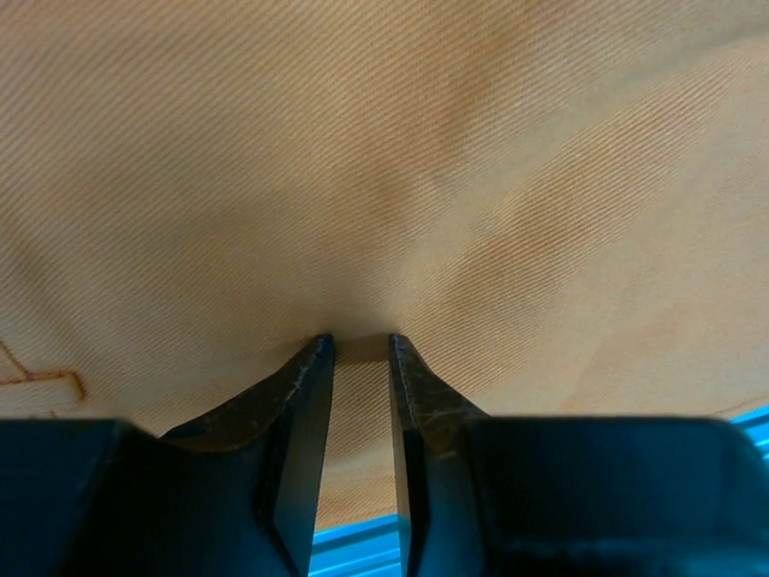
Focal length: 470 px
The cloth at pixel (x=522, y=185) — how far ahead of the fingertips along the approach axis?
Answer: 1.8cm
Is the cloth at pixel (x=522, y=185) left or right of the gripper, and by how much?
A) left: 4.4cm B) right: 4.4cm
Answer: B
